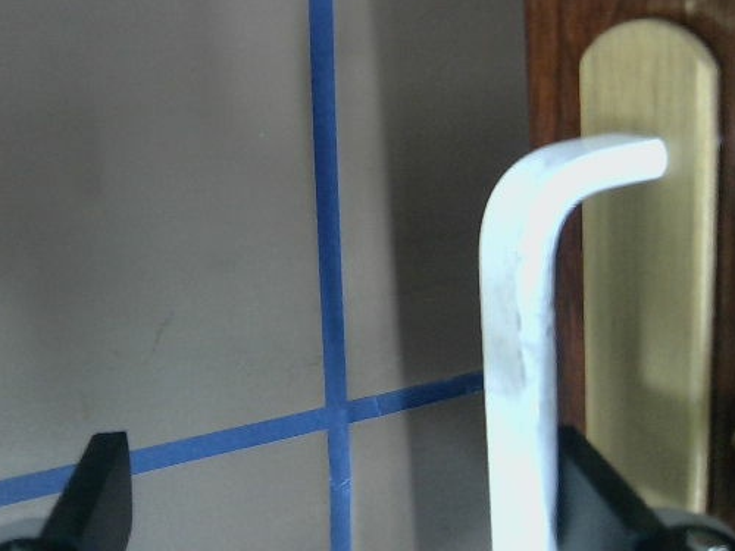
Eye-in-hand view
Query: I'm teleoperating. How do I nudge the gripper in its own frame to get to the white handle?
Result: Right: 4.5 cm; up: 6.2 cm; back: 0.8 cm.
